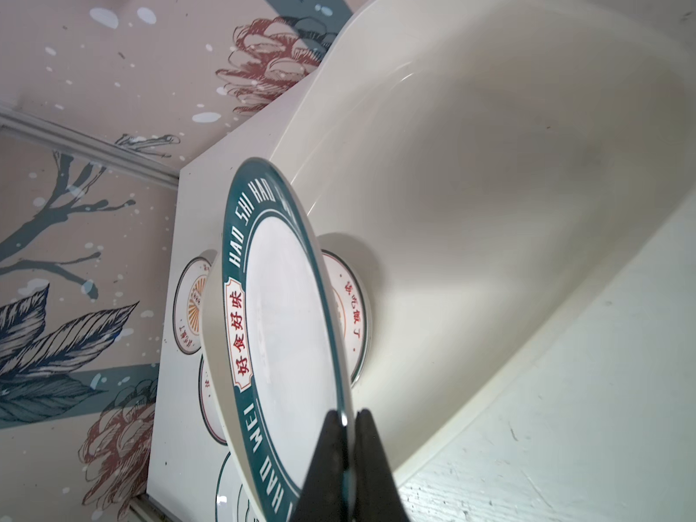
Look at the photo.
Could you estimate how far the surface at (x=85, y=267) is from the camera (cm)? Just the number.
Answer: 65.4
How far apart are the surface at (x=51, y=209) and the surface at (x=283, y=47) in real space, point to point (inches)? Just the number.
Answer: 23.4
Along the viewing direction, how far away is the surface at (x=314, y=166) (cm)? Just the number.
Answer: 39.3
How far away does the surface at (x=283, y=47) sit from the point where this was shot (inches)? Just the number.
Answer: 18.2
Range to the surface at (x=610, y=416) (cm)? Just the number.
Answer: 21.1
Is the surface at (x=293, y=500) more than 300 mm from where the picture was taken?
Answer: no
